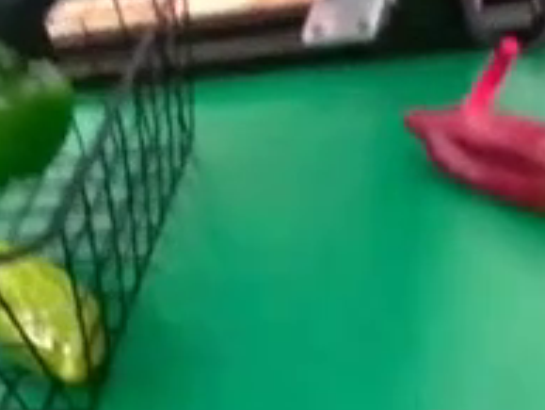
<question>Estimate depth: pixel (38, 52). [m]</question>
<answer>Pixel (38, 52) sits about 0.411 m away.</answer>
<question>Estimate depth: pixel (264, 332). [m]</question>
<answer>Pixel (264, 332) sits about 0.453 m away.</answer>
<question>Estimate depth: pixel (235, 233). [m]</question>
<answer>Pixel (235, 233) sits about 0.524 m away.</answer>
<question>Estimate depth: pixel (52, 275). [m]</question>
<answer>Pixel (52, 275) sits about 0.441 m away.</answer>
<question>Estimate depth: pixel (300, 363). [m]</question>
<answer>Pixel (300, 363) sits about 0.432 m away.</answer>
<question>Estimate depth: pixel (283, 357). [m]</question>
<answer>Pixel (283, 357) sits about 0.436 m away.</answer>
